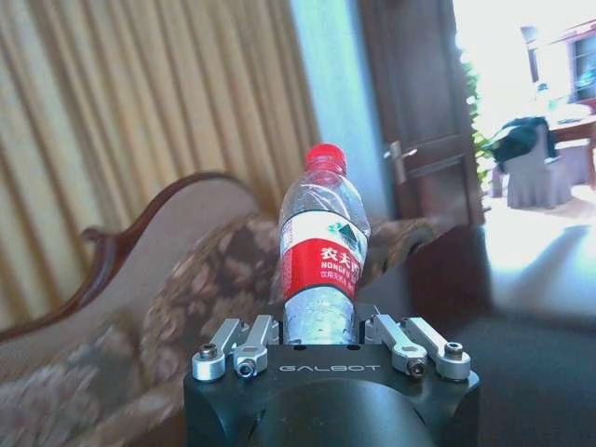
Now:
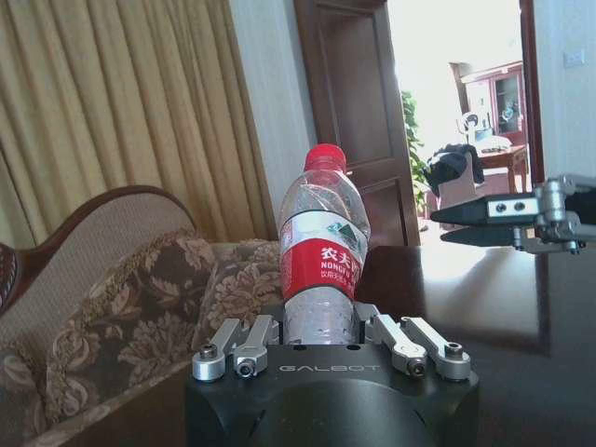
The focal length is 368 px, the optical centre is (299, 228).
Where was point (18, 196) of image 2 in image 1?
[104, 185]
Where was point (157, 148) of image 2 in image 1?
[221, 135]
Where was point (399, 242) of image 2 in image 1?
[464, 222]
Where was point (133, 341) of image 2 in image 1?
[213, 316]
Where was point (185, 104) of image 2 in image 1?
[246, 91]
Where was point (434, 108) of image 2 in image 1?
[502, 78]
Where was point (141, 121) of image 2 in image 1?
[205, 110]
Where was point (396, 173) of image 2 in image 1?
[460, 151]
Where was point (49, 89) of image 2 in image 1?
[126, 85]
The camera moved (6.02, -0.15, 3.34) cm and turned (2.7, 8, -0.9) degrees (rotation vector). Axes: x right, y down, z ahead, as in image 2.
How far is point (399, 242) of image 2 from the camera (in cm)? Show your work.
In image 1: (464, 222)
Lens distortion: small
With the camera's turn undone = (464, 222) rotated by (-2.7, -8, 0.9) degrees = (406, 241)
Shift in x = 406 - 399 = 7 px, too small to triangulate
Depth: about 254.9 cm
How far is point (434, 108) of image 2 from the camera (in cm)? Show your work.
In image 1: (502, 78)
Lens distortion: small
With the camera's turn undone = (502, 78) rotated by (-2.7, -8, 0.9) degrees = (439, 109)
Shift in x = 439 - 434 = 5 px, too small to triangulate
Depth: about 317.9 cm
